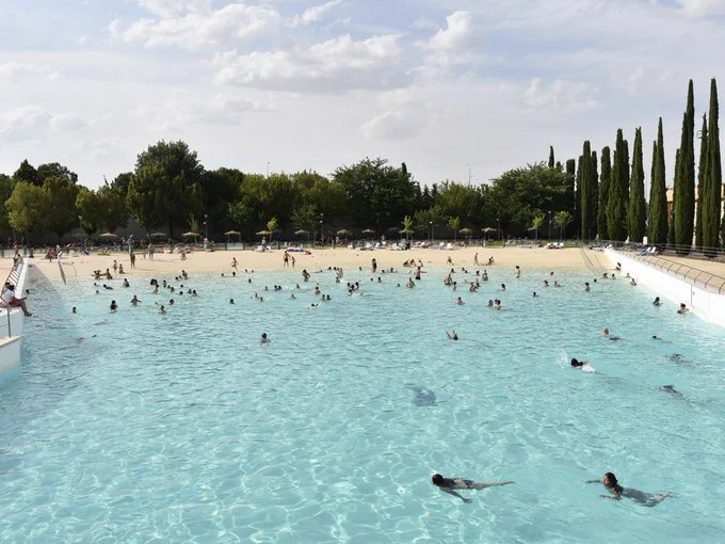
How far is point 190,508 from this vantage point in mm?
10117

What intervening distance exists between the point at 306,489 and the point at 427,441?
3104 millimetres

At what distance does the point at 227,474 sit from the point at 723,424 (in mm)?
10871

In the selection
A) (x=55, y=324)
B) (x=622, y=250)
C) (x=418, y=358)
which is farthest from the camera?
(x=622, y=250)

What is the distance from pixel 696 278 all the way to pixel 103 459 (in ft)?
88.3

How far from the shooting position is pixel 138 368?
748 inches

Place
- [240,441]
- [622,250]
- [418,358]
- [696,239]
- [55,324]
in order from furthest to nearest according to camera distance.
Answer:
[622,250], [696,239], [55,324], [418,358], [240,441]

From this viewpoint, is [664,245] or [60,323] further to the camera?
[664,245]

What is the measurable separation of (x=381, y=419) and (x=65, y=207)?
71.9 m

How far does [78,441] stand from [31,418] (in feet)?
7.14

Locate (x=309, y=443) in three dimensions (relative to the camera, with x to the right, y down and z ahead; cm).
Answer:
(-113, 365, 1268)

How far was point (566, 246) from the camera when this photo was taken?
6731 cm

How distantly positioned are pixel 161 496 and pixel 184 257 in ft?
159

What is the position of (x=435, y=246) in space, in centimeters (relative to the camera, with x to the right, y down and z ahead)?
(884, -303, 7194)

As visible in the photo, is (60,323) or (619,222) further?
(619,222)

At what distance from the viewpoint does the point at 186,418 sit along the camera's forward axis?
46.6ft

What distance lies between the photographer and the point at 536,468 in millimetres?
11391

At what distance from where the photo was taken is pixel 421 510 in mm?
10000

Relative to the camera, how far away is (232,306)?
31.7m

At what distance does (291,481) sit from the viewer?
36.1 ft

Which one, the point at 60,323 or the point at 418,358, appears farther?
the point at 60,323

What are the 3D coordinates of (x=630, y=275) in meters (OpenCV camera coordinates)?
(19.01, 0.26, 42.16)

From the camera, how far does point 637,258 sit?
4284cm
